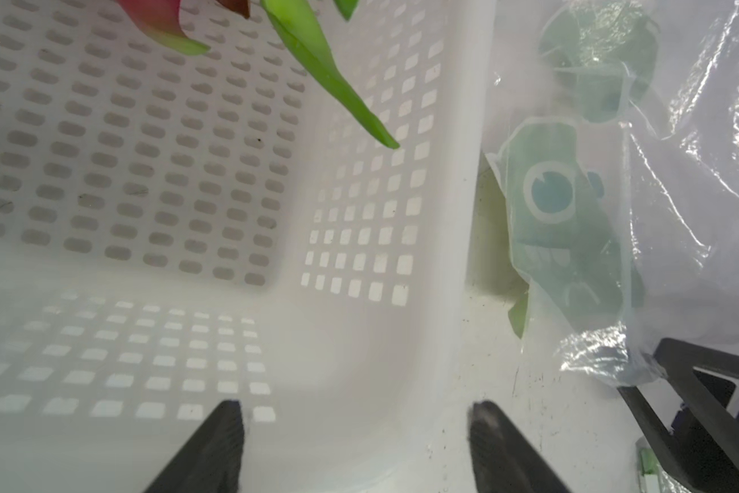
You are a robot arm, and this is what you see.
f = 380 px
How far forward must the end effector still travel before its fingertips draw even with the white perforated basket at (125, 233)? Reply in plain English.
The white perforated basket is 95 millimetres ahead.
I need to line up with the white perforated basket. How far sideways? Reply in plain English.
112 millimetres left, more or less.
